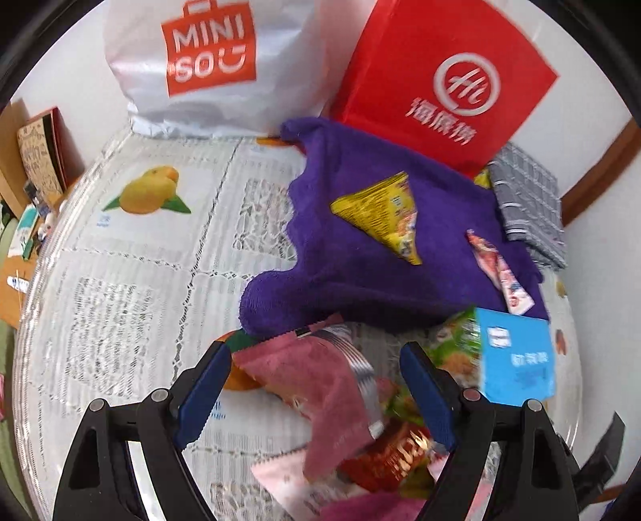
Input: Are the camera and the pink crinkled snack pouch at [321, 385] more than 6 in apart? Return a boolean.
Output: False
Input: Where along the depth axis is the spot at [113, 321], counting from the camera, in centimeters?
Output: I'd estimate 12.6 cm.
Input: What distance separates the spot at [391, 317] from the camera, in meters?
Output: The camera is 0.169 m from the spot at [391, 317].
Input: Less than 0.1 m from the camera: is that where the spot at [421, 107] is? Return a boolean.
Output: False
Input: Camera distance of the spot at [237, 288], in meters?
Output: I'd say 0.166 m.
